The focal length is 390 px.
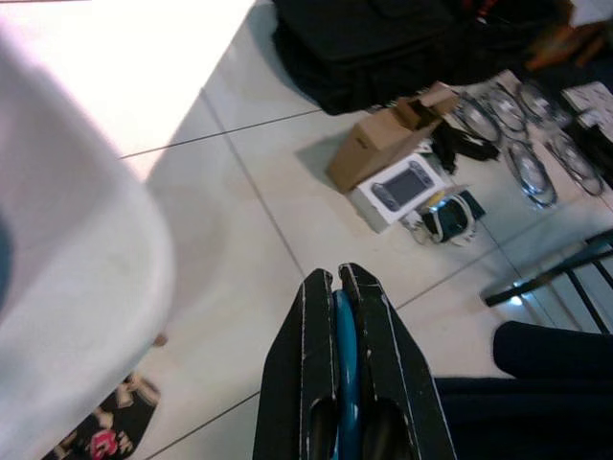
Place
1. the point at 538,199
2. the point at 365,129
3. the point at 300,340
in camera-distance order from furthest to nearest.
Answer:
the point at 538,199
the point at 365,129
the point at 300,340

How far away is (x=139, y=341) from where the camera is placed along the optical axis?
1.156ft

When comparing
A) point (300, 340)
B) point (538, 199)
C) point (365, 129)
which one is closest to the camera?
point (300, 340)

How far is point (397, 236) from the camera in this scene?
96.7 centimetres

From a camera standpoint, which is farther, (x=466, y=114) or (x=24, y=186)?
(x=466, y=114)

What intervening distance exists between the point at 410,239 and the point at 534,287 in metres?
0.302

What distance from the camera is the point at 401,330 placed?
3.15 inches

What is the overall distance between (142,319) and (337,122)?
828 millimetres

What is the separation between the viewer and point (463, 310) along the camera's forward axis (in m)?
0.939

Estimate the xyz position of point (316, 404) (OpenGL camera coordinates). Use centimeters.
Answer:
(0.1, -2.9, -6.4)

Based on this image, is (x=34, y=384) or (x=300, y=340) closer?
(x=300, y=340)

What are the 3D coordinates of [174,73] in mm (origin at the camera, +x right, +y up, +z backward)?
(-327, 382, -948)

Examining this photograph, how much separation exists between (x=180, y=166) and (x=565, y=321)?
1.057 m

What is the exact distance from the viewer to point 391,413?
65 millimetres

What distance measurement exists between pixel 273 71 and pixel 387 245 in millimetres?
562

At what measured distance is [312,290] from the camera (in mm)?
90

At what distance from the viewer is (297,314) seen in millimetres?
84

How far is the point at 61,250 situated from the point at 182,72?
0.736 m

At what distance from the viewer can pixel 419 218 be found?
978 mm

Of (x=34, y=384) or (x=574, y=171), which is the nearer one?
(x=34, y=384)

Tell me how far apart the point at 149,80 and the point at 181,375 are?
26.31 inches

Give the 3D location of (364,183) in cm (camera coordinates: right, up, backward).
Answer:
(13.4, 11.0, -93.3)

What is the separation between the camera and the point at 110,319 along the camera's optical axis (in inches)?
13.65
